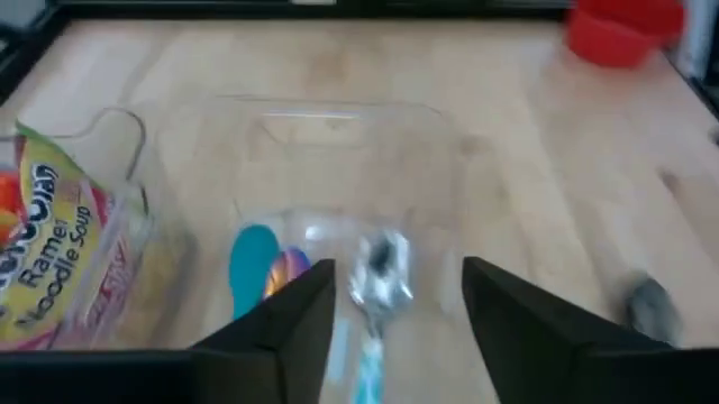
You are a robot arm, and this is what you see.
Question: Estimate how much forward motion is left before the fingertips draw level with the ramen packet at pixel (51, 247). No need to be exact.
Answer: ~5 cm

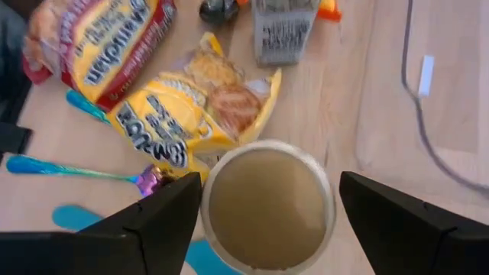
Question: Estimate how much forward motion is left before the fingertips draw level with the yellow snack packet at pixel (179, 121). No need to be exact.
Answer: ~8 cm

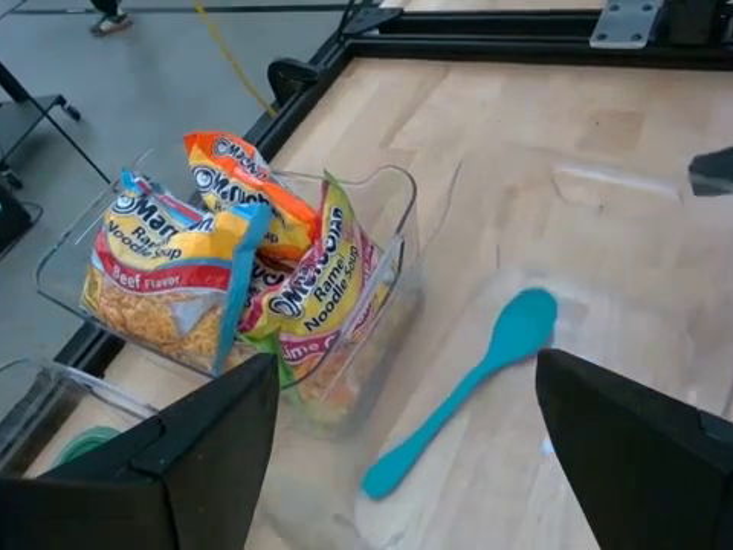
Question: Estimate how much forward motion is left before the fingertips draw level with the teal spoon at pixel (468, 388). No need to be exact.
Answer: ~19 cm

